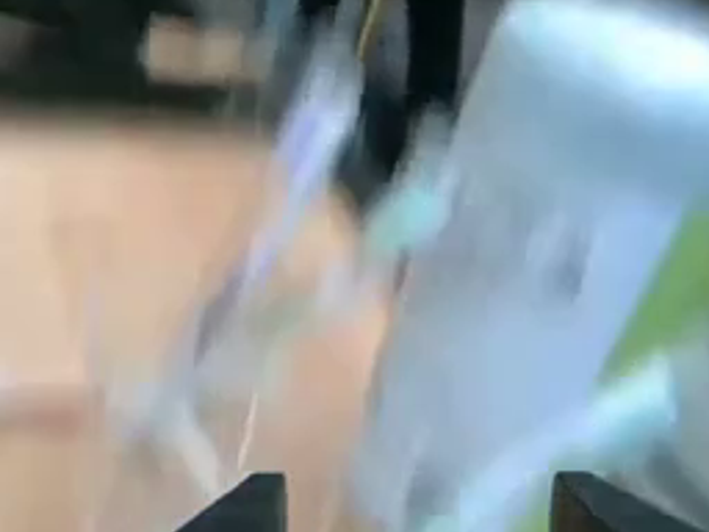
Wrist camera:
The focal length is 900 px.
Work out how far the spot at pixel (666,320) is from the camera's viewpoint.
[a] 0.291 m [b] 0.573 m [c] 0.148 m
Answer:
a
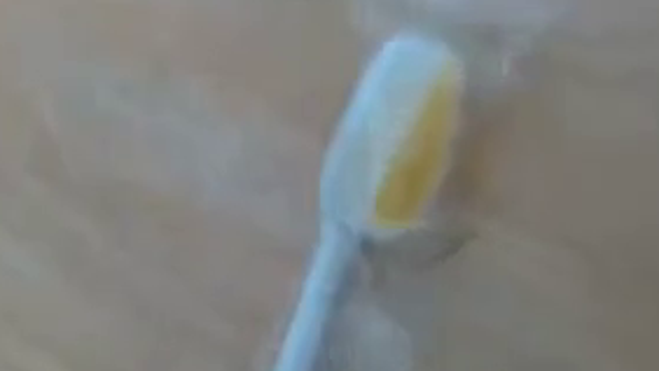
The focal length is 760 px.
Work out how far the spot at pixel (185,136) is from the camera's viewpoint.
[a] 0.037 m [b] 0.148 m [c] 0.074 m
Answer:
b
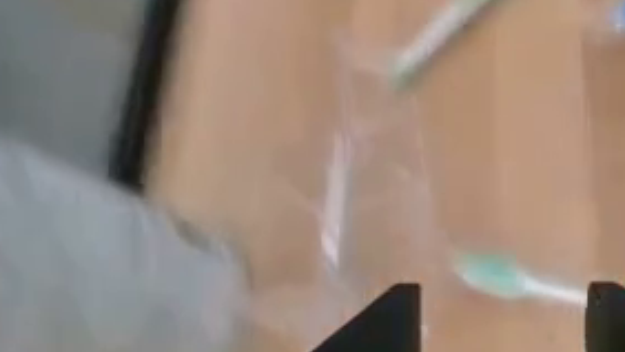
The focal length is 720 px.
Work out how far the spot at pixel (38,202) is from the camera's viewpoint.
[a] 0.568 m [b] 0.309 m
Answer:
b
